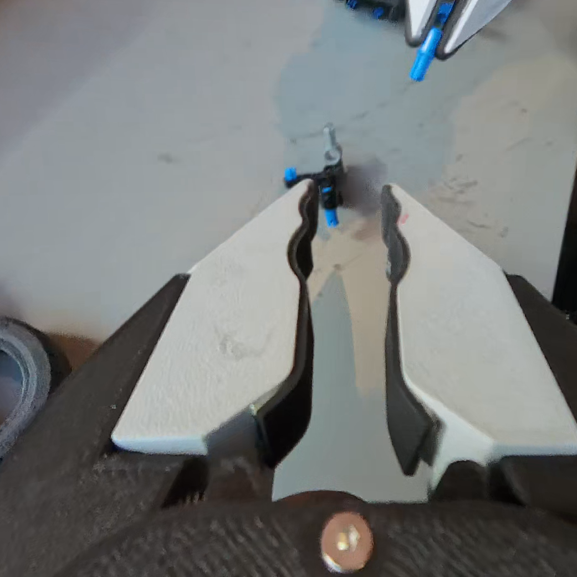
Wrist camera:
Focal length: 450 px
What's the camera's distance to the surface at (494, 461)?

6.3 centimetres

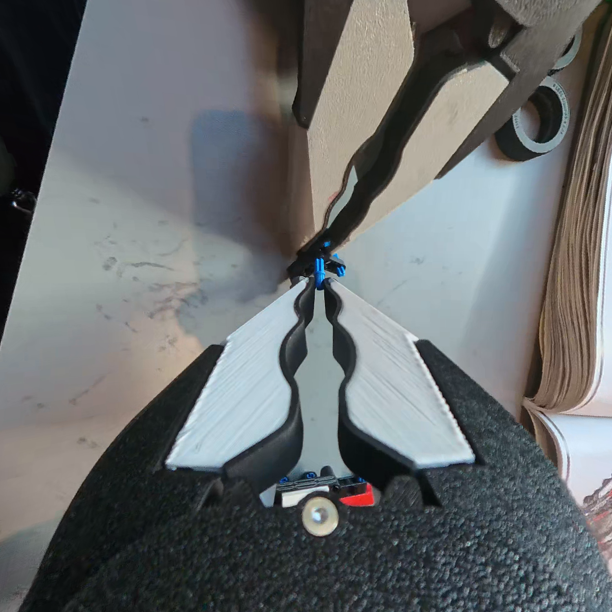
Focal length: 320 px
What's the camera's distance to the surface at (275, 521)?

5.0 centimetres

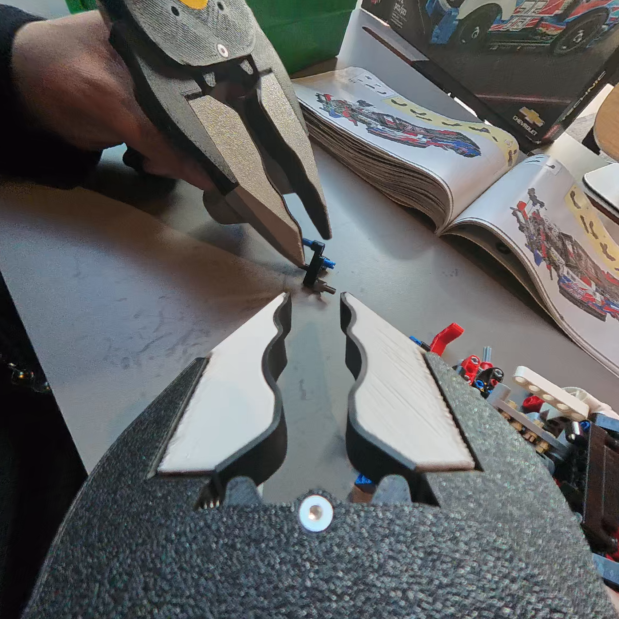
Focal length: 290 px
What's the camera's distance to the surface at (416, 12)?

53.7 centimetres

